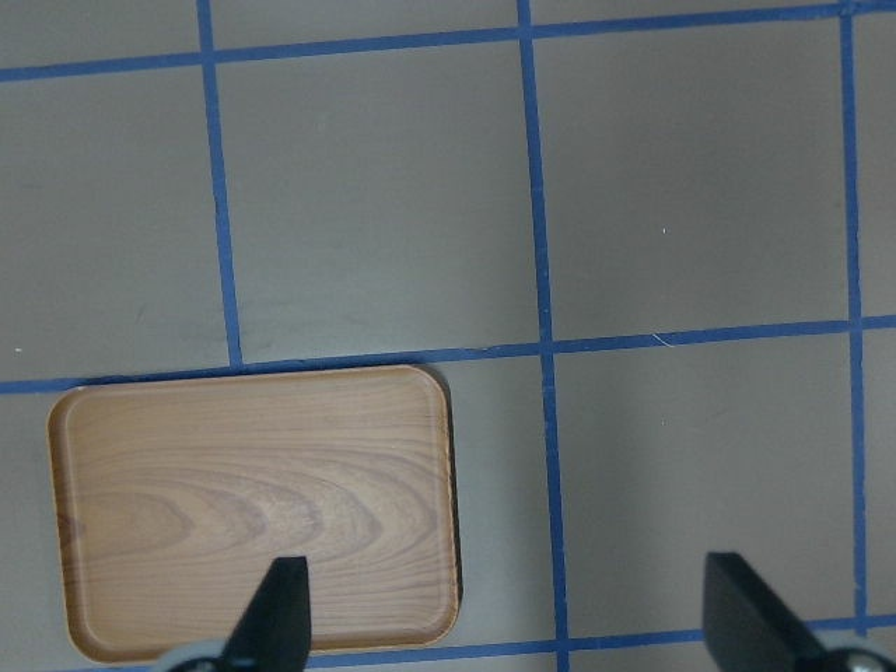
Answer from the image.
- Should the TCP slide left or right to align with the tray at <191, 482>?
- Should be left.
- How far to go forward till I'm level with the tray at <191, 482>? Roughly is fine.
- That'd be 342 mm.
